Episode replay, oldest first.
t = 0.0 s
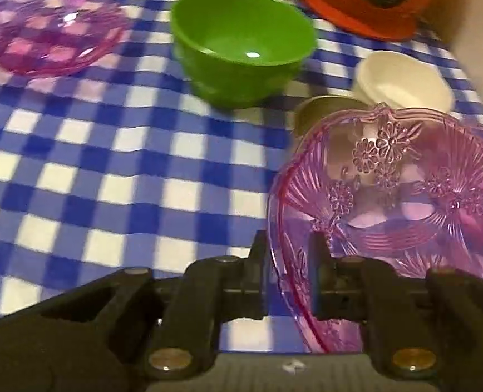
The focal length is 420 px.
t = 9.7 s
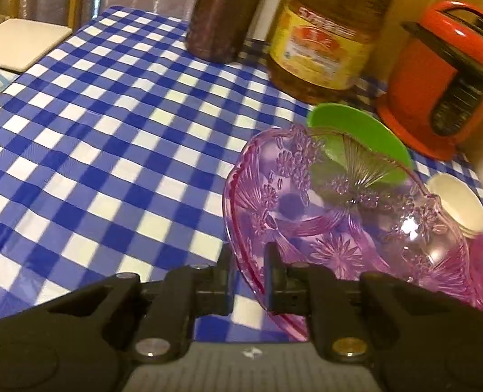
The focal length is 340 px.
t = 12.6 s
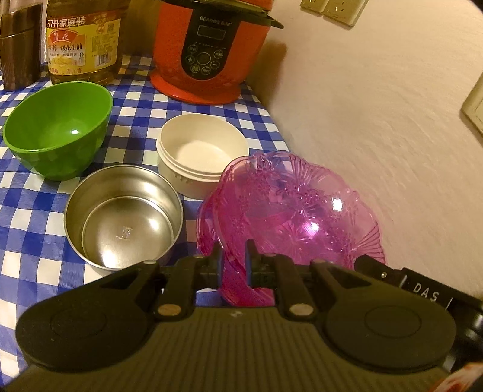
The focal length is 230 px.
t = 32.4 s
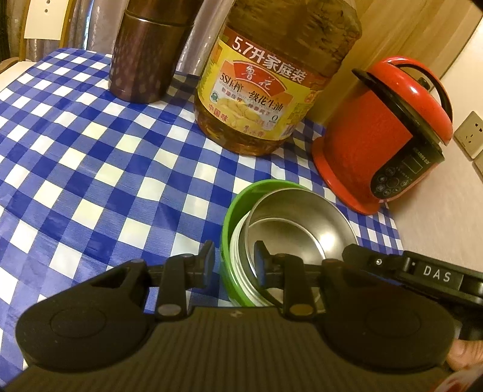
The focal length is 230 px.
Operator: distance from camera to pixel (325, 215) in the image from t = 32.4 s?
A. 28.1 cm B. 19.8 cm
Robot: B
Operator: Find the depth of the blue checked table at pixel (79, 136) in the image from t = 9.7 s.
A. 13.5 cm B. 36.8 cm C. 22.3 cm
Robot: B
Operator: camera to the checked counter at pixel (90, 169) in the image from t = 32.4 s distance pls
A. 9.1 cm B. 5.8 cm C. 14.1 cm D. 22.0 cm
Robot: D
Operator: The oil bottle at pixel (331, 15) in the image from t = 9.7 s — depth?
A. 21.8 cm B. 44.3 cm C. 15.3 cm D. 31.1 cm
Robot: B
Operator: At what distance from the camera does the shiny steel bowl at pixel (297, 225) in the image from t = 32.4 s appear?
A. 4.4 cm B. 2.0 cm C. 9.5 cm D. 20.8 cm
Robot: D
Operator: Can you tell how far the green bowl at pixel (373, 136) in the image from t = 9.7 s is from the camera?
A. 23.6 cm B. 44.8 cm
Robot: B
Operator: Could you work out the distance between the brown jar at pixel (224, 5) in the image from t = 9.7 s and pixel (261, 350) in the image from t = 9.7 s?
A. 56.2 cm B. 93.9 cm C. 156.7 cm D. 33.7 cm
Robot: A
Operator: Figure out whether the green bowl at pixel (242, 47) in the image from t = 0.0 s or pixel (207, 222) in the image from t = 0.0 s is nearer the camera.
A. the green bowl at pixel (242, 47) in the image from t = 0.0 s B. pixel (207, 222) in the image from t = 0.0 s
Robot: B
